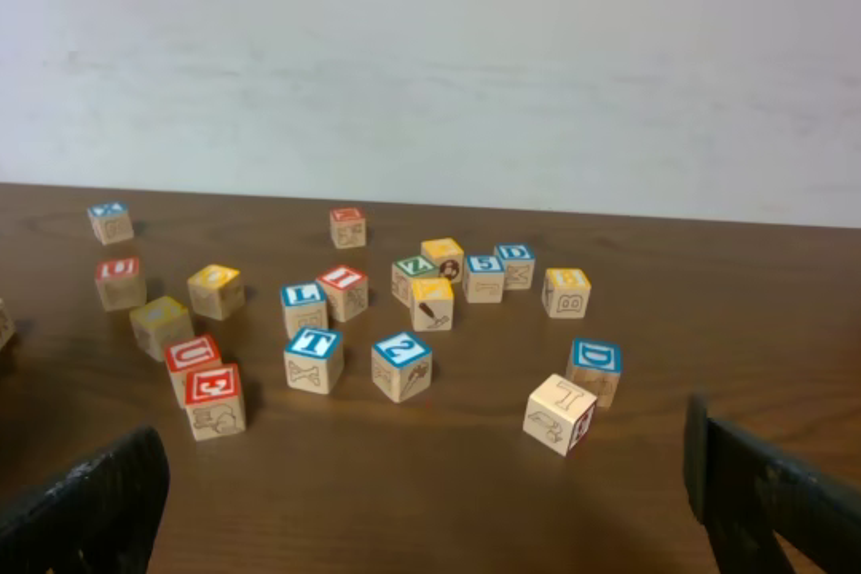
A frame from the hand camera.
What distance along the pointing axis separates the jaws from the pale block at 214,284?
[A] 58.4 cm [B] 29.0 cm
B
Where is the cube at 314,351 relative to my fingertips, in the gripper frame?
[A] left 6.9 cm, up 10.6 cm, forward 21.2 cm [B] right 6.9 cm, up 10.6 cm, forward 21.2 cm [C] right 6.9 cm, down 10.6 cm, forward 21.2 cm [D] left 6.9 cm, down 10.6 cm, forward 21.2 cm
D
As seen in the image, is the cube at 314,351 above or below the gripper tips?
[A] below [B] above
B
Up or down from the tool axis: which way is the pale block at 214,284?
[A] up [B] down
B
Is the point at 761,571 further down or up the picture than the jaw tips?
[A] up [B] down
B
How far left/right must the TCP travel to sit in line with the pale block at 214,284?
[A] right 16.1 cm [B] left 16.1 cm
B
